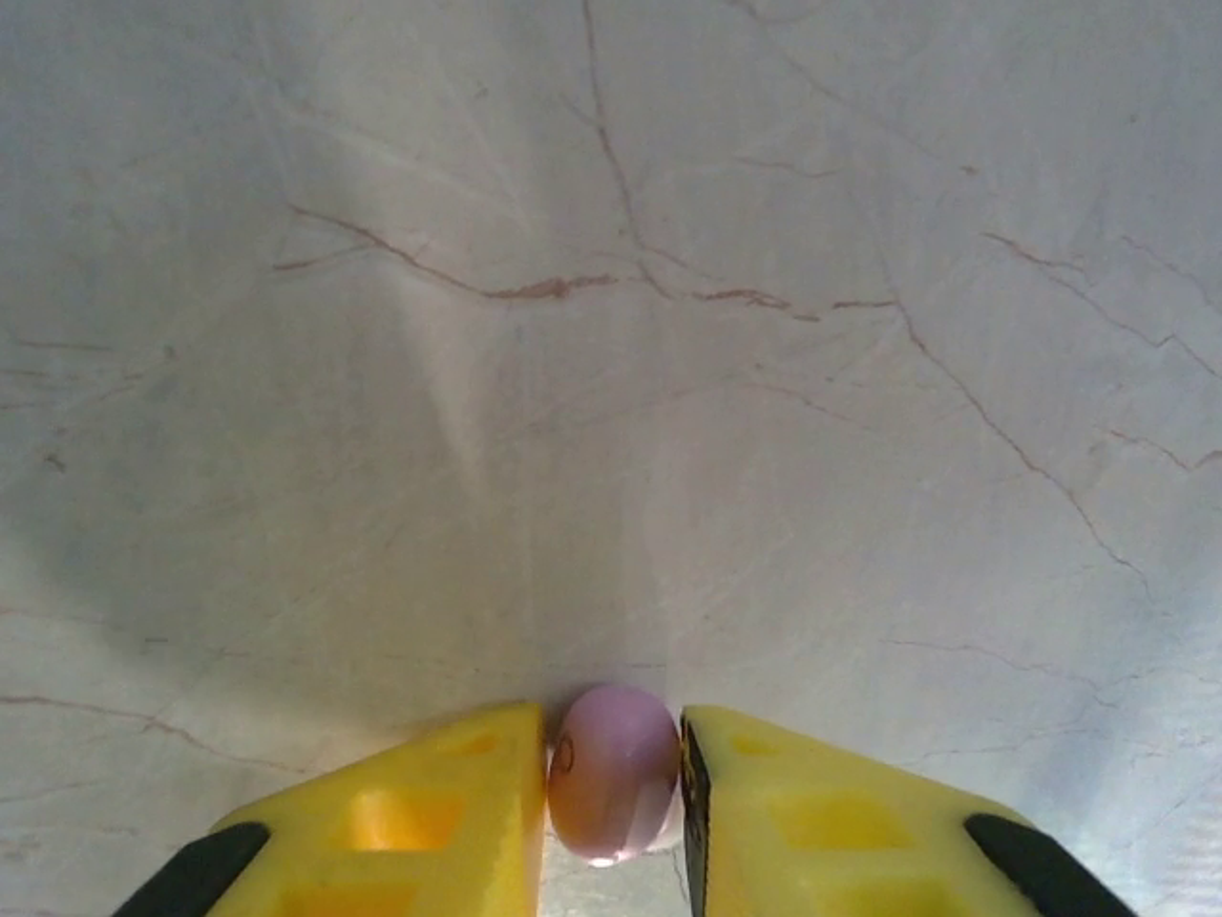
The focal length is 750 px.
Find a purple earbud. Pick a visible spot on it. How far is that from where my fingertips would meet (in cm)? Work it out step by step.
Where the fingertips would meet: at (614, 744), depth ≈ 9.3 cm
Purple earbud: at (611, 759), depth ≈ 8.5 cm
Ahead = object depth − fingertip depth = 8.5 − 9.3 = -0.8 cm
Right of the fingertips ≈ 0.0 cm
Down from the fingertips ≈ -0.1 cm
Straight-line distance = √(ahead² + right² + down²) = √((-0.8)² + 0.0² + (-0.1)²) = 0.8 cm
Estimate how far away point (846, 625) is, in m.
0.112
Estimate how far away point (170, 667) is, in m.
0.071
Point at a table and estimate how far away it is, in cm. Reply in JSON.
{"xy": [802, 384], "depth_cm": 9.0}
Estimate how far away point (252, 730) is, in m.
0.077
